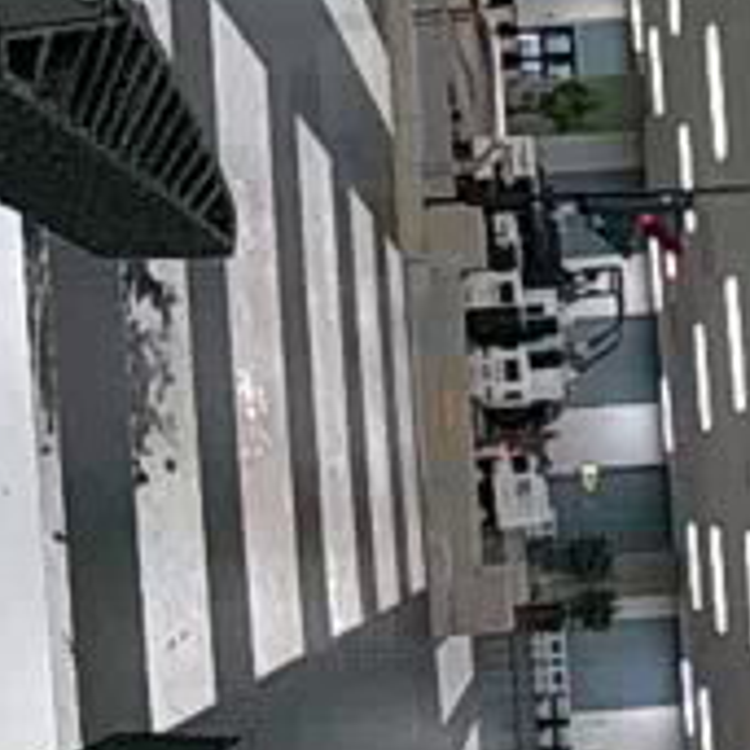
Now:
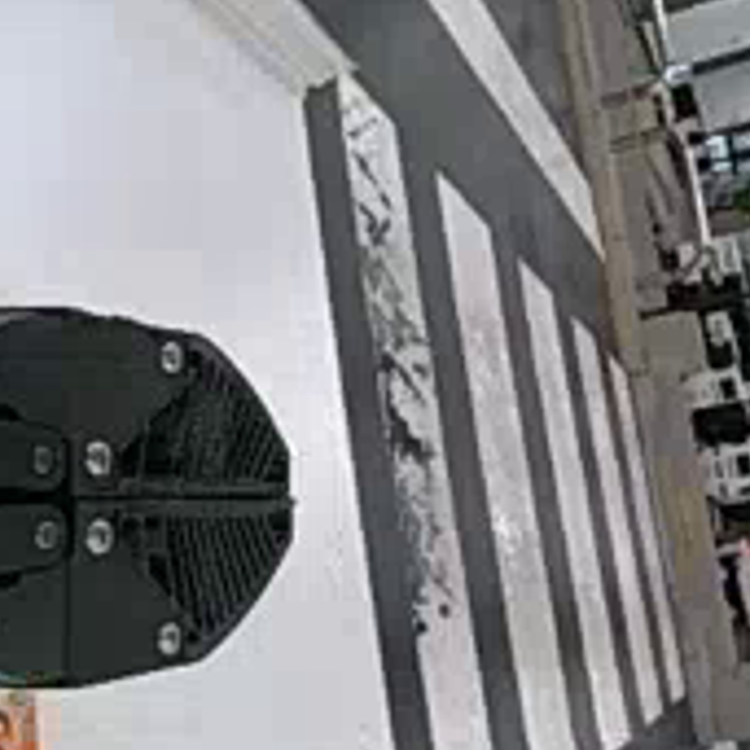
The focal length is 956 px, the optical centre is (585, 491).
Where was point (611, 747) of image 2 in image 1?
[340, 627]
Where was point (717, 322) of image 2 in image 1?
[503, 223]
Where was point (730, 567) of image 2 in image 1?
[486, 470]
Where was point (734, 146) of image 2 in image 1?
[546, 48]
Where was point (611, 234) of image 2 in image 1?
[404, 111]
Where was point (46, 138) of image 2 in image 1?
out of view
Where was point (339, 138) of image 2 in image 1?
out of view
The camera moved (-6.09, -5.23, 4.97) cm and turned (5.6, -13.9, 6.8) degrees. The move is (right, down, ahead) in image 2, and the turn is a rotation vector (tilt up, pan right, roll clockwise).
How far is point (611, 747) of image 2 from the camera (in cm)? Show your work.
Match in image 1: (340, 627)
Lens distortion: small
Corrected for the turn = (340, 627) rotated by (-5.6, 13.9, -6.8) degrees = (597, 733)
Shift in x = 597 − 611 = -14 px
Pixels from centre = 597 − 585 = 12 px
Depth = (focal length × move right − pixels from centre × move ahead) / shift = (956 × (-6.09) − 12 × 4.97) / (-14) = (-5822.04 − 59.64) / (-14) = -5881.68 / (-14) = 420.1 cm
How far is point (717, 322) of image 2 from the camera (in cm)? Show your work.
Match in image 1: (503, 223)
Lens distortion: small
Corrected for the turn = (503, 223) rotated by (-5.6, 13.9, -6.8) degrees = (710, 318)
Shift in x = 710 − 717 = -7 px, too small to triangulate
Estimated depth ≈ 919.5 cm
